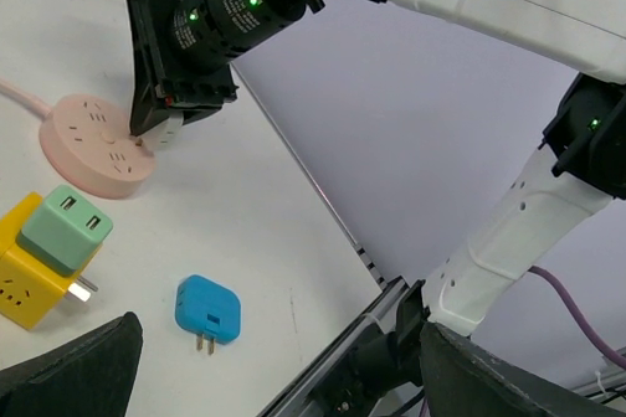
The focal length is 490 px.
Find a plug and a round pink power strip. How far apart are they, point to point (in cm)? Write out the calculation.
Plug: pixel (208, 307), depth ≈ 45.6 cm
Round pink power strip: pixel (90, 145), depth ≈ 43.1 cm
Difference in the image plane ≈ 17.7 cm
Depth difference = 45.6 − 43.1 = 2.5 cm
Straight-line distance = √(difference in the image plane² + depth difference²) = √(17.7² + 2.5²) = 17.9 cm
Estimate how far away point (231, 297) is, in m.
0.486
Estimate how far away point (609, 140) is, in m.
0.338
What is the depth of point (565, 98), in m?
0.391
